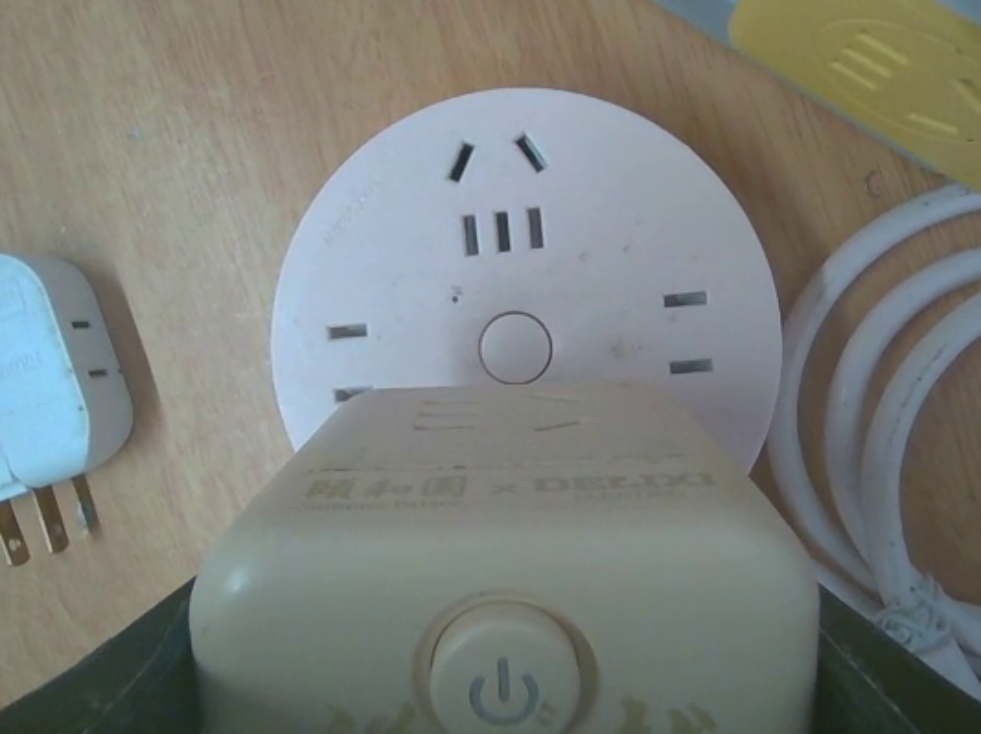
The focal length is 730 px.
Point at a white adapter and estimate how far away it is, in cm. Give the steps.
Position in the image: (492, 580)
Endpoints: (197, 581), (814, 581)
Size in pixels = 814 - 197 = 617 px
Actual size ≈ 5.2 cm
Distance = focal length * actual size / size in pixels = 730 * 5.2 / 617 = 6.2 cm
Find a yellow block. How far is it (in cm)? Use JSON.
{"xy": [836, 13], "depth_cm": 10.7}
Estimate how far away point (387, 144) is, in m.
0.14
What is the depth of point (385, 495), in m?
0.07
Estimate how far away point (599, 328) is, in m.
0.14
